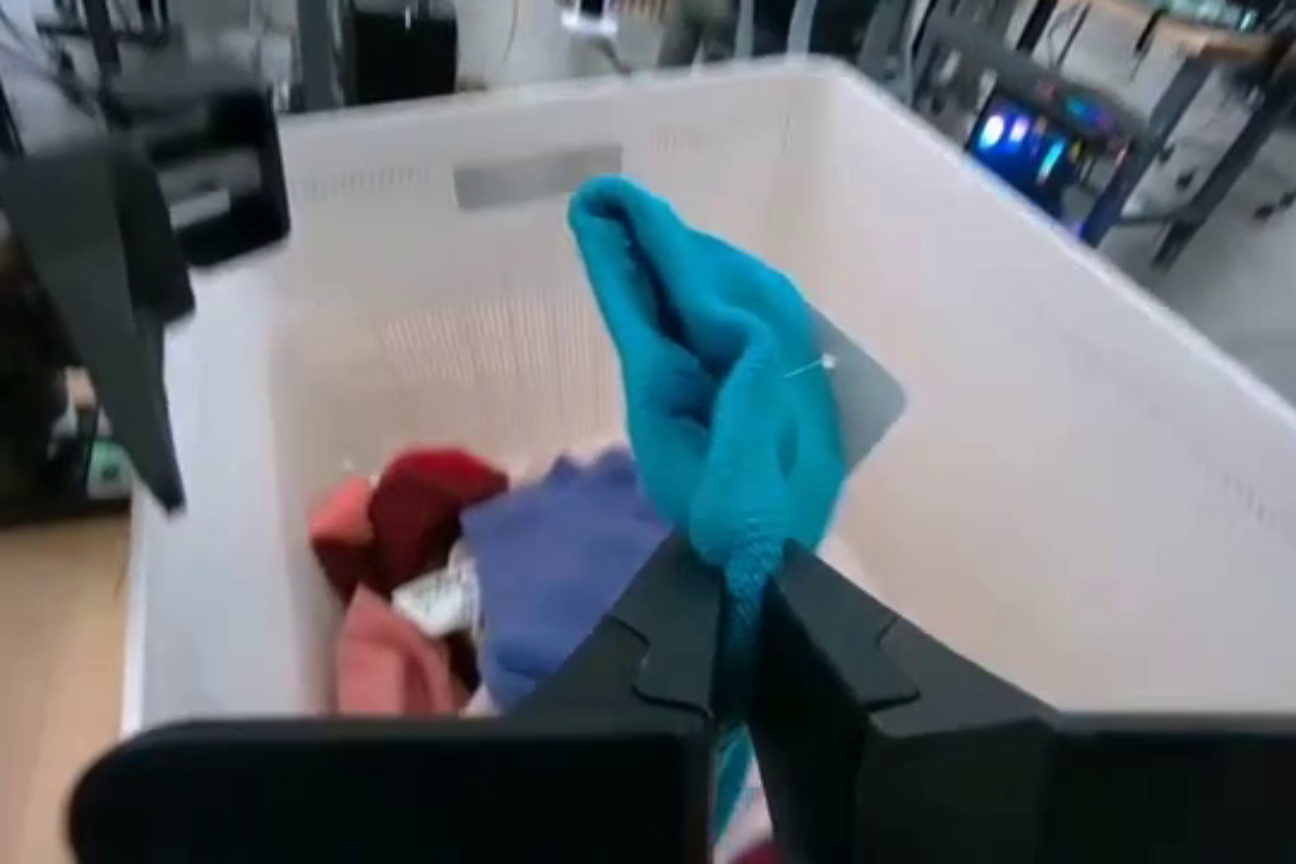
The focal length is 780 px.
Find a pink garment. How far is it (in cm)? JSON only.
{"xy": [397, 682], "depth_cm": 25.4}
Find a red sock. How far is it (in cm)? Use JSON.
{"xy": [440, 481], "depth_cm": 32.8}
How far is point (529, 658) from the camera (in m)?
0.23
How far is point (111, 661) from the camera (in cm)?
37.0
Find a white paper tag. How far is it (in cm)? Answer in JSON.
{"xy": [435, 598], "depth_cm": 26.9}
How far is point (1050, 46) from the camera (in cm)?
303.0
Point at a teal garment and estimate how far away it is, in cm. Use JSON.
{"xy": [706, 313], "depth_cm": 10.8}
